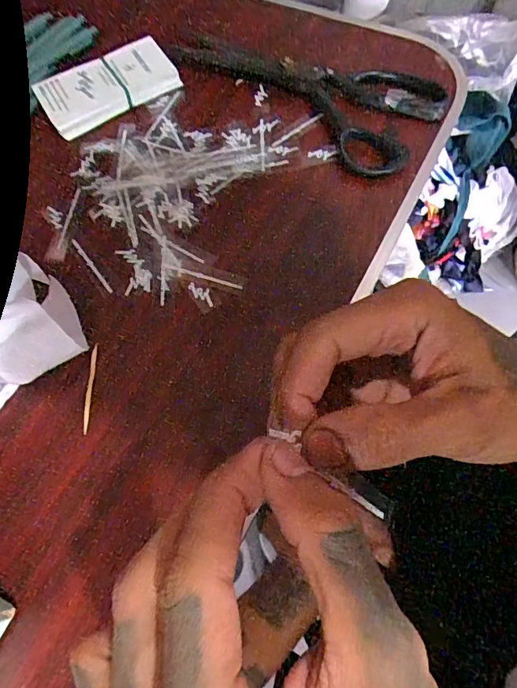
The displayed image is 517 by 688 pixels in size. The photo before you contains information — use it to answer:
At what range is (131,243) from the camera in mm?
334

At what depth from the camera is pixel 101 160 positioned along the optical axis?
365mm

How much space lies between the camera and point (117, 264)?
0.329 metres

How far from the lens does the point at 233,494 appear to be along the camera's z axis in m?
0.141

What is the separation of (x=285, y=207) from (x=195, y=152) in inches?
3.44

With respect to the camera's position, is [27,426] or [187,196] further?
[187,196]

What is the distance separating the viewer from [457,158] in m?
0.860

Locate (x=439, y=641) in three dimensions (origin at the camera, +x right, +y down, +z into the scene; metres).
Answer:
(0.125, 0.206, 0.321)

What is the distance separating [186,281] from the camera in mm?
319

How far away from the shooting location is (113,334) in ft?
0.998

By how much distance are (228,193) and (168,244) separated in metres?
0.062

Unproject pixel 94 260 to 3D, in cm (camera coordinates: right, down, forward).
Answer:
(-11.7, -6.0, 33.0)

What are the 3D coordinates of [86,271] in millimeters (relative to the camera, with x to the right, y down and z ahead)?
(-121, -51, 325)

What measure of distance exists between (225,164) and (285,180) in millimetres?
48

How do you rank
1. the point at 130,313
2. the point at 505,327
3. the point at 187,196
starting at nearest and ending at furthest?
the point at 130,313, the point at 187,196, the point at 505,327

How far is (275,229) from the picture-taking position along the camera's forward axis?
0.337m

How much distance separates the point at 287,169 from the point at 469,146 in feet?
2.121

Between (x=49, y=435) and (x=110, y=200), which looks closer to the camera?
(x=49, y=435)

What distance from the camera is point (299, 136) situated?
0.367 metres

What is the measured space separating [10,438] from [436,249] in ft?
2.978

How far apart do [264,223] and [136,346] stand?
0.422 ft

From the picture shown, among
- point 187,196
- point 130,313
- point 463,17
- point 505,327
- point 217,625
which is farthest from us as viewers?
point 505,327
